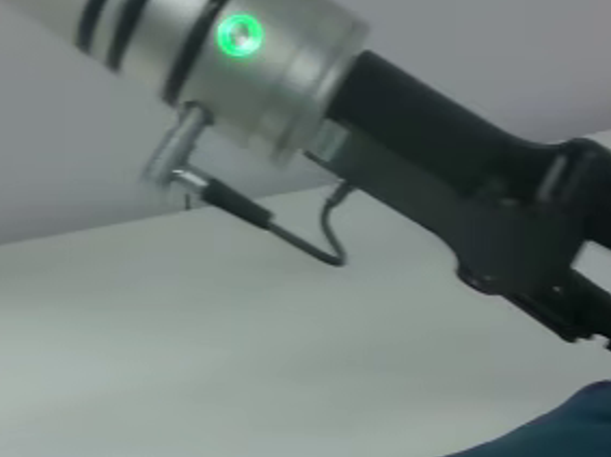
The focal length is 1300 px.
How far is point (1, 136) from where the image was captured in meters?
0.853

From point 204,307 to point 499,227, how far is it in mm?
283

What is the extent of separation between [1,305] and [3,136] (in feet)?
0.499

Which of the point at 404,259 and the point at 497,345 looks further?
the point at 404,259

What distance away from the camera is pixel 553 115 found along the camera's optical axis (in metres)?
1.010

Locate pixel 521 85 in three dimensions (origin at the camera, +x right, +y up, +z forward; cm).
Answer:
(15.7, 10.4, 99.1)

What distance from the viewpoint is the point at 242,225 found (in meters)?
0.856

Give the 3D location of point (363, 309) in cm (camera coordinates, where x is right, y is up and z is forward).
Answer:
(3.2, -4.4, 71.3)

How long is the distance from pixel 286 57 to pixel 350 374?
21.5 cm

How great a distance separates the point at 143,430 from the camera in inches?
23.38

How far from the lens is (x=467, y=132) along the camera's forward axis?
1.574ft

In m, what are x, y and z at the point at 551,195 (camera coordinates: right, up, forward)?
(0.086, 0.011, 0.473)

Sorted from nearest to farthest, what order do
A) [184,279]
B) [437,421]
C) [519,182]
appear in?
[519,182], [437,421], [184,279]

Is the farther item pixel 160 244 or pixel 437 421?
pixel 160 244

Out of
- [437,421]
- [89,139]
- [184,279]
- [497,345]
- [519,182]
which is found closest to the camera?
[519,182]

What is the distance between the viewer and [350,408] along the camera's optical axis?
60.4cm

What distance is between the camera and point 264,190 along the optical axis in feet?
3.061

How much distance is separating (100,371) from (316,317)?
0.124m

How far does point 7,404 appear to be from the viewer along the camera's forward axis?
0.624 metres

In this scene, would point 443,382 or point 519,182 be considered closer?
point 519,182

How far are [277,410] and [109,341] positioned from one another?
12.7cm

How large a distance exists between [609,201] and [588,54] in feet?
1.777

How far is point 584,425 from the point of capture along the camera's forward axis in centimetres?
55.4
